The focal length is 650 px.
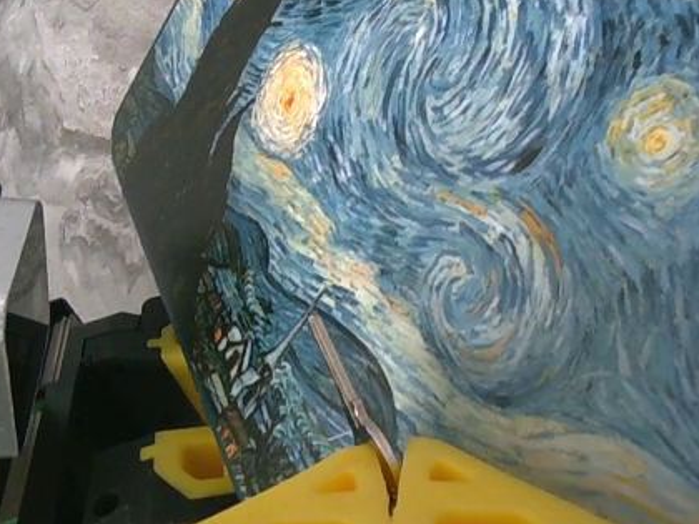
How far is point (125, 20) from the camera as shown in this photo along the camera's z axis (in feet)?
1.183

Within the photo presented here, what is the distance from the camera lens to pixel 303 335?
0.122 m

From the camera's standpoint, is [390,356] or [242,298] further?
[242,298]

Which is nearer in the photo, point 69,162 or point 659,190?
point 659,190

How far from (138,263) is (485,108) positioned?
0.258m

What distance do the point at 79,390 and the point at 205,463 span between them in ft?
0.132

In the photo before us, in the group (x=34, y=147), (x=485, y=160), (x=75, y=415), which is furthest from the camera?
(x=34, y=147)

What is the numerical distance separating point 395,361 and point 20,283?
0.074 metres

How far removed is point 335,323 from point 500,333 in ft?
0.111

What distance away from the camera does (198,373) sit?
0.144 meters

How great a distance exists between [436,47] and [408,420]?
61 mm

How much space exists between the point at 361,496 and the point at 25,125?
45.1 centimetres

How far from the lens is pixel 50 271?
395 mm

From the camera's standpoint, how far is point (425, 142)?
4.14 inches

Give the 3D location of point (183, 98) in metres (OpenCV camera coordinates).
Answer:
(-0.041, -0.041, 0.162)

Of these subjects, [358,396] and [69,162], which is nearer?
[358,396]

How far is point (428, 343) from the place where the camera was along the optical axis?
10.2 centimetres

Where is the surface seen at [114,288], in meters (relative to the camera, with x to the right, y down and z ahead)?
(-0.119, 0.013, 0.338)

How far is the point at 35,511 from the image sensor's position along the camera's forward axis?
0.147 m

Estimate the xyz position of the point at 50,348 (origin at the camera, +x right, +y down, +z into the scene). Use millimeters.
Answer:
(-84, 24, 189)

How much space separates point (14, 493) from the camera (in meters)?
0.152

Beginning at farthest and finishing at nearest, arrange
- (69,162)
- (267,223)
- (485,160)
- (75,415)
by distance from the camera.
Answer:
(69,162) → (75,415) → (267,223) → (485,160)

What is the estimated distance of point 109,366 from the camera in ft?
0.594
